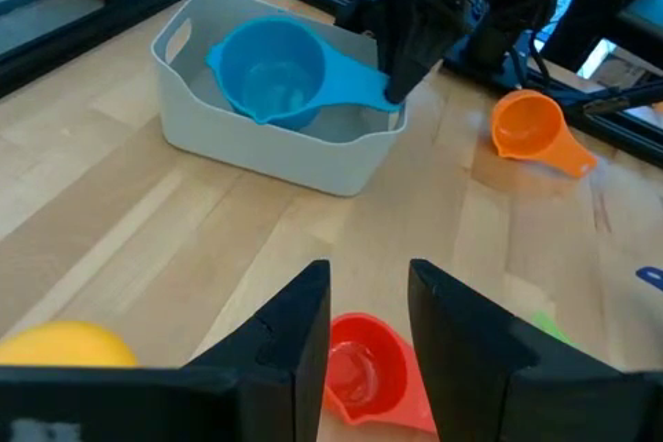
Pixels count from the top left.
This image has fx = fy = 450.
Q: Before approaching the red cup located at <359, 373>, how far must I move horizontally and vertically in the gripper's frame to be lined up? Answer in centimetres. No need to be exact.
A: 1 centimetre to the right, then 14 centimetres down
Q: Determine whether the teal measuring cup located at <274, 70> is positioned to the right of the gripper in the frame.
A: No
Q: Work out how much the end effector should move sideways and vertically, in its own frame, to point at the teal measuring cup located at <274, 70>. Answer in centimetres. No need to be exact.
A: 5 centimetres to the left, then 3 centimetres up
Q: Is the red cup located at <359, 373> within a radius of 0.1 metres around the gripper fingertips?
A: No
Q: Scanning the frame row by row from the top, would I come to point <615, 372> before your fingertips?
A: No
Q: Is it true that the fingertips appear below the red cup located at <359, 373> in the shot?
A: No
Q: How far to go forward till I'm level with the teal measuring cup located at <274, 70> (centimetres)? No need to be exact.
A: About 27 centimetres
